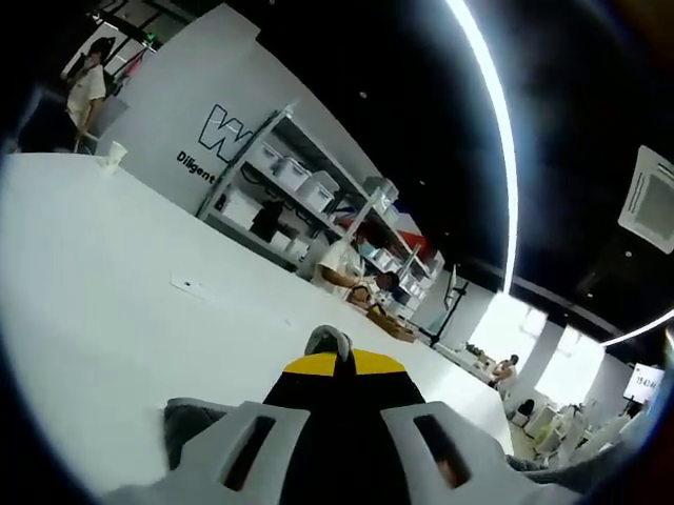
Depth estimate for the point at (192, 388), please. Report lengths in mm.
The depth is 92 mm.
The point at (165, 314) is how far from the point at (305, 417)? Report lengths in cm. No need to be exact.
I'd say 15 cm.
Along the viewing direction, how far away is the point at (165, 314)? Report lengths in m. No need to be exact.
Close to 0.13 m.
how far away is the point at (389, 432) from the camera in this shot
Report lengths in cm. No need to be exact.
Around 5 cm.
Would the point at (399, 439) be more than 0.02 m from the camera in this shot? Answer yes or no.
Yes.
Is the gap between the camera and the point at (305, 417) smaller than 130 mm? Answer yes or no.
Yes.
